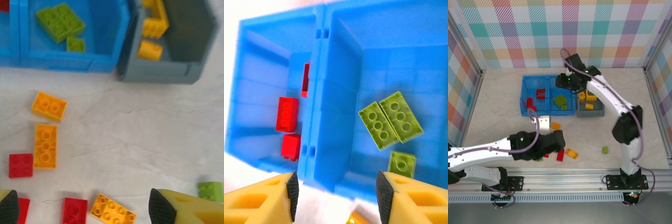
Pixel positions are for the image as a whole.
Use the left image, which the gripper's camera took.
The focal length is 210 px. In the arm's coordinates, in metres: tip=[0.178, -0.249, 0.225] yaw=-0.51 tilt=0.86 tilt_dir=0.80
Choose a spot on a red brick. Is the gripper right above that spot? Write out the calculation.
Red brick: at (73, 221)
Going straight down, the gripper lands at: (39, 201)
Error right in the picture ≈ 0.043 m
Error up in the picture ≈ -0.026 m
Picture right, in the arm's axes = (cos(yaw), sin(yaw)) = (cos(-0.51), sin(-0.51)) = (0.873, -0.488)
Picture up, in the arm's axes = (-sin(yaw), cos(yaw)) = (0.488, 0.873)
Move = error right * picture right + error up * picture up = 0.043 * (0.873, -0.488) + (-0.026) * (0.488, 0.873) = (0.025, -0.044) m
New position = tip + move = (0.178, -0.249) + (0.025, -0.044) = (0.203, -0.293) m
Length of the move = sqrt(0.025^2 + (-0.044)^2) = 0.051 m
Lined up (within 0.02 m)? 0.051 >= 0.02, so no
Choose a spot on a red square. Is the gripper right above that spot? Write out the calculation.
Red square: at (20, 165)
Going straight down, the gripper lands at: (39, 201)
Error right in the picture ≈ -0.031 m
Error up in the picture ≈ 0.045 m
Picture right, in the arm's axes = (cos(yaw), sin(yaw)) = (cos(-0.51), sin(-0.51)) = (0.873, -0.488)
Picture up, in the arm's axes = (-sin(yaw), cos(yaw)) = (0.488, 0.873)
Move = error right * picture right + error up * picture up = -0.031 * (0.873, -0.488) + 0.045 * (0.488, 0.873) = (-0.005, 0.054) m
New position = tip + move = (0.178, -0.249) + (-0.005, 0.054) = (0.173, -0.195) m
Length of the move = sqrt((-0.005)^2 + 0.054^2) = 0.054 m
Lined up (within 0.02 m)? 0.054 >= 0.02, so no
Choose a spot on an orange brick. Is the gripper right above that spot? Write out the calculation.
Orange brick: at (114, 212)
Going straight down, the gripper lands at: (39, 201)
Error right in the picture ≈ 0.101 m
Error up in the picture ≈ -0.016 m
Picture right, in the arm's axes = (cos(yaw), sin(yaw)) = (cos(-0.51), sin(-0.51)) = (0.873, -0.488)
Picture up, in the arm's axes = (-sin(yaw), cos(yaw)) = (0.488, 0.873)
Move = error right * picture right + error up * picture up = 0.101 * (0.873, -0.488) + (-0.016) * (0.488, 0.873) = (0.080, -0.063) m
New position = tip + move = (0.178, -0.249) + (0.080, -0.063) = (0.258, -0.312) m
Length of the move = sqrt(0.080^2 + (-0.063)^2) = 0.102 m
Lined up (within 0.02 m)? 0.102 >= 0.02, so no
